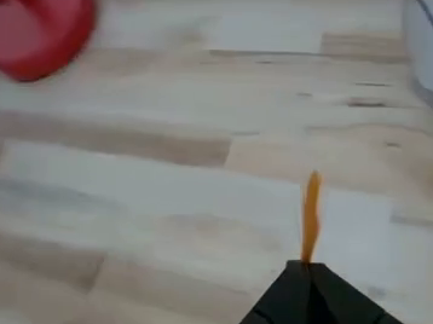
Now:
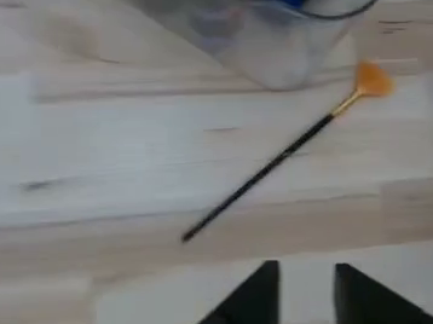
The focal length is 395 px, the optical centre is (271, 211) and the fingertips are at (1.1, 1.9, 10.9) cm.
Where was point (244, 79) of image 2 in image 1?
out of view
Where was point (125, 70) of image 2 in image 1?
out of view
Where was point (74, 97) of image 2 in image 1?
[426, 227]
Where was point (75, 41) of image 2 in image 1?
out of view
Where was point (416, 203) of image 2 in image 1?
out of view
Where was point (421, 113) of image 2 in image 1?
out of view
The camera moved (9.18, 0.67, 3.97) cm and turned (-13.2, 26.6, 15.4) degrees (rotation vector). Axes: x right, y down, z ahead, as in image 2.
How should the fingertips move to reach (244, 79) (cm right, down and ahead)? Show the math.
In image 1: out of view, so can't triangulate
Depth ≈ 26.8 cm
Right of the camera = (x - centre x) × depth / focal length = (244 - 271) × 26.8 / 395 = -1.8 cm
Down from the camera = (y - centre y) × depth / focal length = (79 - 211) × 26.8 / 395 = -9.0 cm
Offset = (right, down, depth) - fingertips = (-1.8, -9.0, 26.8) - (1.1, 1.9, 10.9) = (-2.9, -10.9, 15.9) cm
Would the fingertips close on that exact spot? no
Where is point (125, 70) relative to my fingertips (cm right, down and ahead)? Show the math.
In image 1: out of view, so can't triangulate
Depth ≈ 25.7 cm
Right of the camera ≈ -9.6 cm
Down from the camera ≈ -9.3 cm
Offset = (right, down, depth) - fingertips = (-9.6, -9.3, 25.7) - (1.1, 1.9, 10.9) = (-10.7, -11.2, 14.8) cm
Would the fingertips close on that exact spot? no
